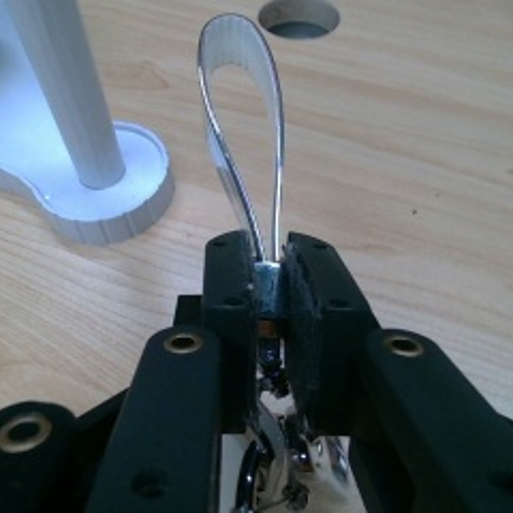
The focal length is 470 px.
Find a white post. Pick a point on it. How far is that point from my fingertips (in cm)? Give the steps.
Where the fingertips would meet: at (264, 283), depth ≈ 11.2 cm
White post: at (80, 86), depth ≈ 15.9 cm
Forward = object depth - fingertip depth = 15.9 - 11.2 = 4.7 cm
Right of the fingertips ≈ -5.9 cm
Down from the fingertips ≈ -6.5 cm
Distance = √(forward² + right² + down²) = √(4.7² + (-5.9)² + (-6.5)²) = 10.0 cm
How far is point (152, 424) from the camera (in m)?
0.06
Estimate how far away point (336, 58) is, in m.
0.26
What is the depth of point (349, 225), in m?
0.19
